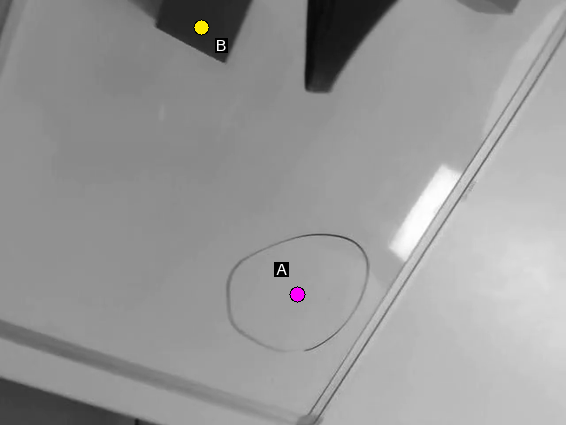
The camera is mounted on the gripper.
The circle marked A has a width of 127 millimeters.
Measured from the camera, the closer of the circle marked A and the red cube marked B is the red cube.
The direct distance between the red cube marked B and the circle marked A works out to 249 millimeters.
